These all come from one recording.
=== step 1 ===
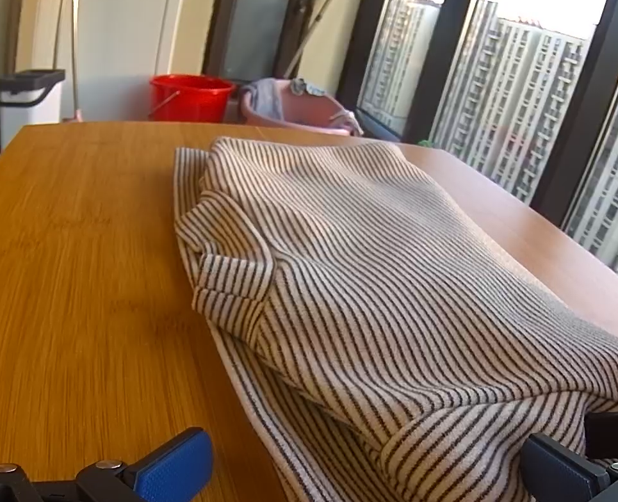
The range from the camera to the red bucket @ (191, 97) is 160.5 centimetres.
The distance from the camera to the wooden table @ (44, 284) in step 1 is 21.0 centimetres.
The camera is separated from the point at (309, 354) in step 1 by 15.8 centimetres.
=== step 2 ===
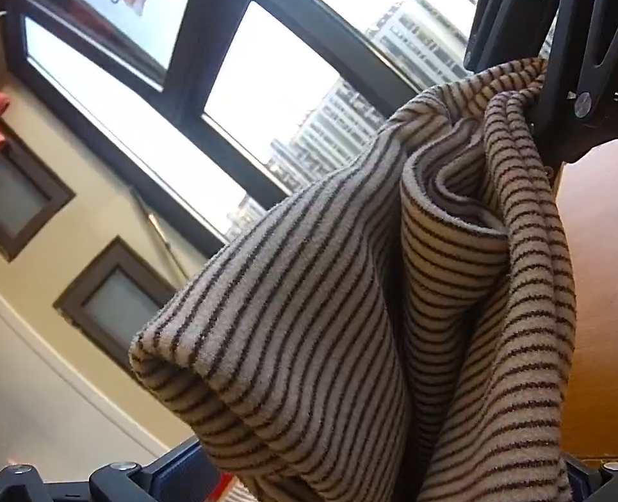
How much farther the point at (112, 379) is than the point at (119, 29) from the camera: 41.1 centimetres.
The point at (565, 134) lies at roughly 10.4 centimetres from the camera.
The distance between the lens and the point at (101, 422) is 172.4 centimetres.
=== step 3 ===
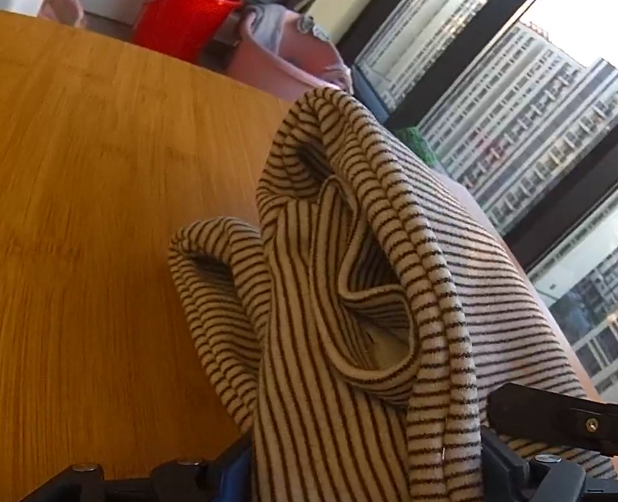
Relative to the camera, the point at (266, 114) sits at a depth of 36.7 centimetres.
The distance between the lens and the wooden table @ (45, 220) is 17.4 centimetres.
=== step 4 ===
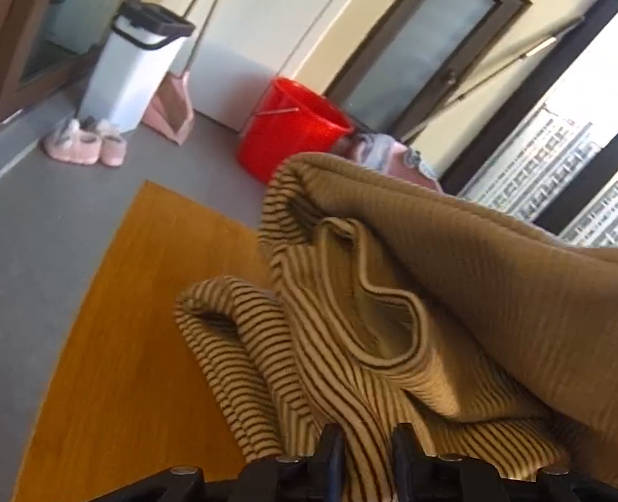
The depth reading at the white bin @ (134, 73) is 119.1 centimetres.
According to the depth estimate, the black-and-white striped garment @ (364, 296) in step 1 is 17.9 centimetres from the camera.
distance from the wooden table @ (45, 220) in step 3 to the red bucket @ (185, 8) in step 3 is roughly 146.8 centimetres
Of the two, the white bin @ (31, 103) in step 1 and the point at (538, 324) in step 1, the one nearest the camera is the point at (538, 324) in step 1.
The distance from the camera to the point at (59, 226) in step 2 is 192.1 centimetres.
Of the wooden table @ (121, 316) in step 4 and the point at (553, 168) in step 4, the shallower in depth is the wooden table @ (121, 316) in step 4.
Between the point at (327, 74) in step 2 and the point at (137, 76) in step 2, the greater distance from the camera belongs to the point at (137, 76) in step 2.
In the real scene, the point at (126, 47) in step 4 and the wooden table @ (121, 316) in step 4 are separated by 118.9 centimetres, point to point.
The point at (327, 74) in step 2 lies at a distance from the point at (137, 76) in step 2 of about 70.4 centimetres.
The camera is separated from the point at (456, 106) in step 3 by 136.4 centimetres.
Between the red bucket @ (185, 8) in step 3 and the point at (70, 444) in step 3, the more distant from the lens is the red bucket @ (185, 8) in step 3.
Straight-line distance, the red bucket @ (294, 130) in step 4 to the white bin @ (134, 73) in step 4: 55.5 centimetres.
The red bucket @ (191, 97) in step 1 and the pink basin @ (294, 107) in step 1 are 43.5 centimetres apart.
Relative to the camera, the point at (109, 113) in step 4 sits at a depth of 124.4 centimetres.
